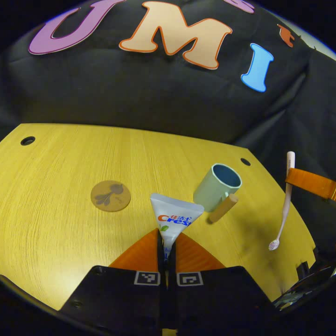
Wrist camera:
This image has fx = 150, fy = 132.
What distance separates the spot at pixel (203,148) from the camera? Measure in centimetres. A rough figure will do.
58 centimetres

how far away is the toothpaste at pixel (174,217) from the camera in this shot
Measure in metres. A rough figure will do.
0.12 metres

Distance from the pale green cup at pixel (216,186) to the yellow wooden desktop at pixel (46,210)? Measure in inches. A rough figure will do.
13 inches

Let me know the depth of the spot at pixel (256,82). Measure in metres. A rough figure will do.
0.47 metres

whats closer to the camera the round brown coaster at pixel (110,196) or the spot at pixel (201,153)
the round brown coaster at pixel (110,196)

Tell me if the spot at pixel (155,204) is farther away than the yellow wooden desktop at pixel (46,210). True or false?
false

